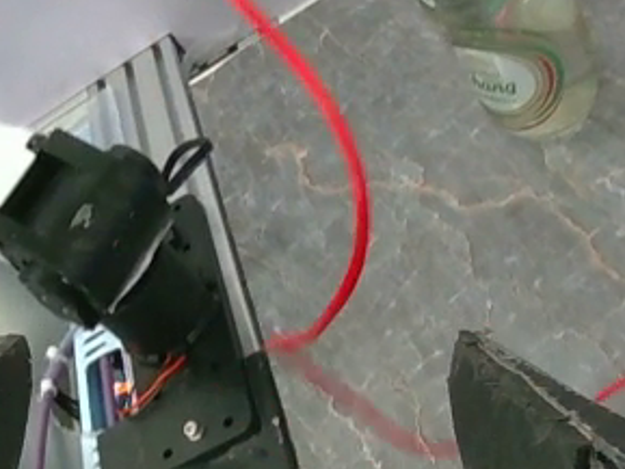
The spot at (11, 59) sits 71.5 centimeters from the camera.
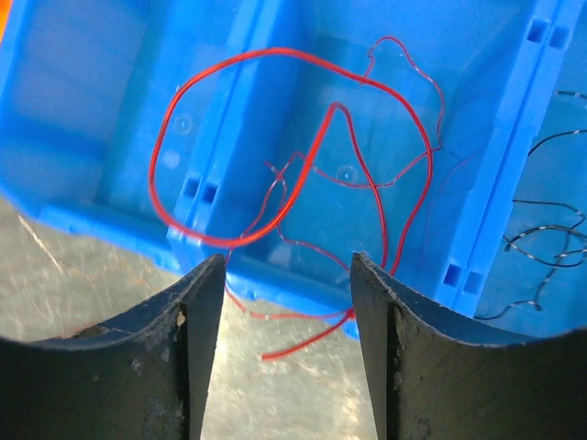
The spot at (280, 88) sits 25.3 centimeters from the camera.
